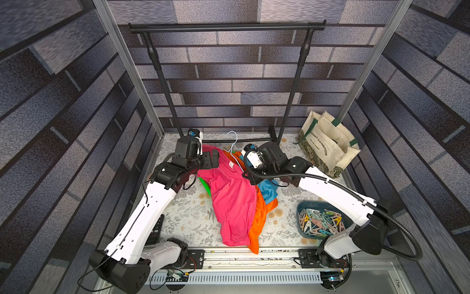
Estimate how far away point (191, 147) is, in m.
0.53
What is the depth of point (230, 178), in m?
0.79
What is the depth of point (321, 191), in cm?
48.7
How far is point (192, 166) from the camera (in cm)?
55.5
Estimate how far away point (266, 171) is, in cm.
62.0
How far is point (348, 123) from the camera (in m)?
1.09
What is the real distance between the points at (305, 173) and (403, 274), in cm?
69.0
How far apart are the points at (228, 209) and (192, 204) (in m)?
0.24
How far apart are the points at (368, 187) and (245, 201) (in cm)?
66.5
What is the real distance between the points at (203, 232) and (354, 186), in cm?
87.8
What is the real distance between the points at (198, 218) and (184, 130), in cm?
64.1
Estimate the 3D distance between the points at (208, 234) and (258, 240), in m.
0.23
